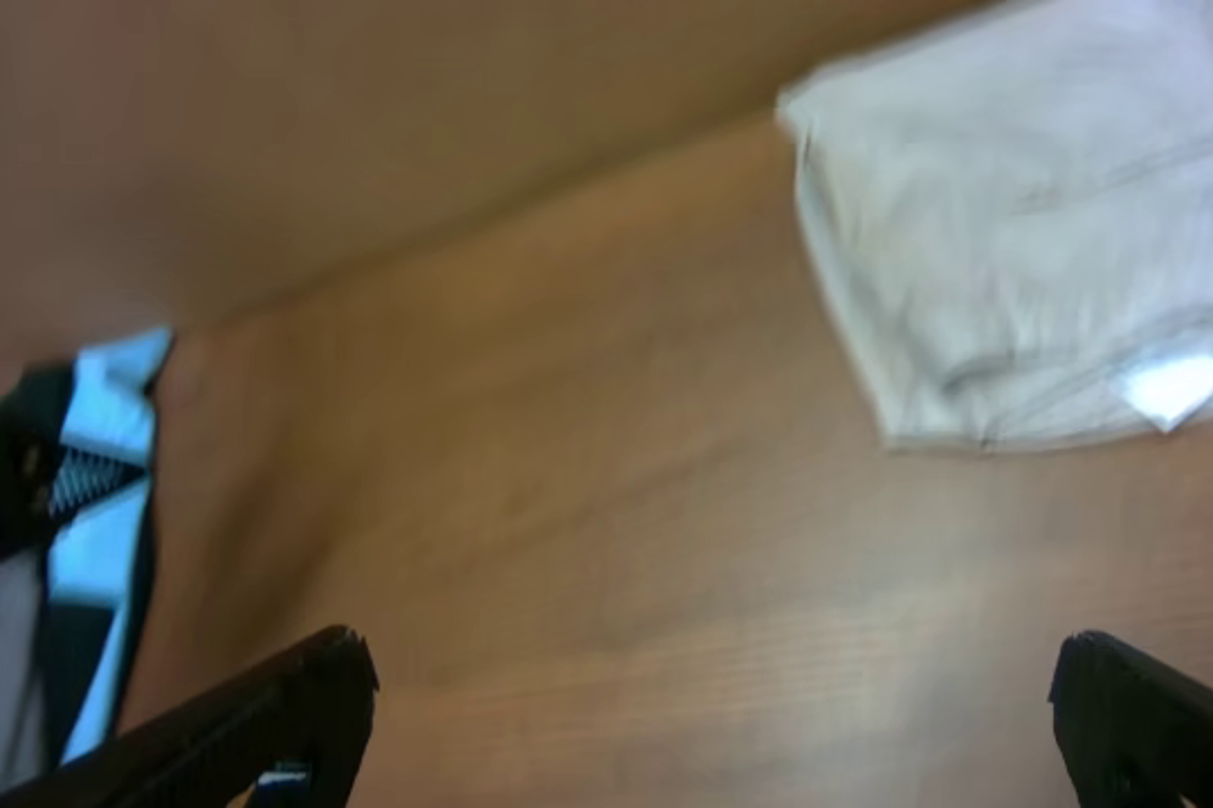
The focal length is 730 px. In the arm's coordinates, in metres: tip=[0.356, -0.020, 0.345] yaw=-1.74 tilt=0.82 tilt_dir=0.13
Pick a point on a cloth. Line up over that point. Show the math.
Cloth: pixel (1086, 214)
Going straight down, the gripper lands at: (902, 662)
Error right in the picture ≈ 0.126 m
Error up in the picture ≈ 0.246 m
Picture right, in the arm's axes = (cos(yaw), sin(yaw)) = (cos(-1.74), sin(-1.74)) = (-0.168, -0.986)
Picture up, in the arm's axes = (-sin(yaw), cos(yaw)) = (0.986, -0.168)
Move = error right × picture right + error up × picture up = 0.126 × (-0.168, -0.986) + 0.246 × (0.986, -0.168) = (0.221, -0.166) m
New position = tip + move = (0.356, -0.020) + (0.221, -0.166) = (0.577, -0.186) m
Distance to move = √(0.221² + (-0.166)²) = 0.276 m
Already lined up (within 0.02 m)? 0.276 ≥ 0.02, so no
